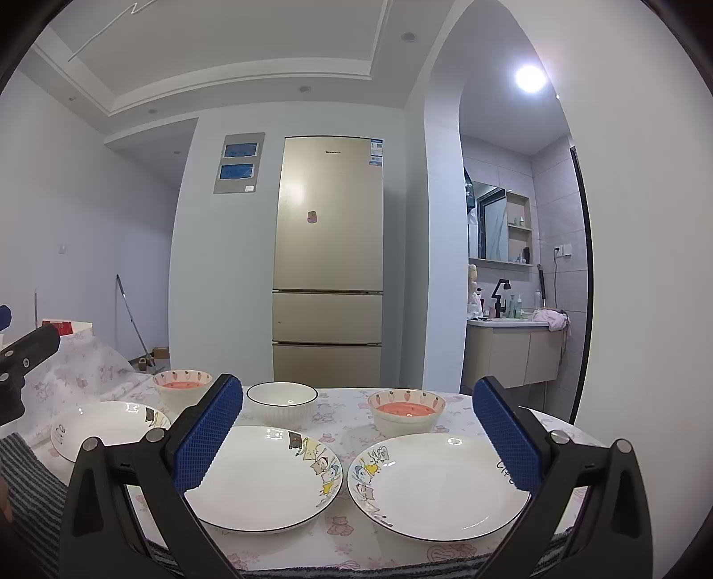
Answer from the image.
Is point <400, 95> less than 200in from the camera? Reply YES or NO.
YES.
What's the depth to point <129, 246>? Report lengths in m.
2.269m.
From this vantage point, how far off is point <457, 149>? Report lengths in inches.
53.5in.
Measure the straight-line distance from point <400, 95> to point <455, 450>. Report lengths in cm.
216.5cm.
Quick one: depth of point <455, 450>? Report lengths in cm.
30.3cm.
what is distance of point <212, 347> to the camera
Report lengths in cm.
165.8cm.
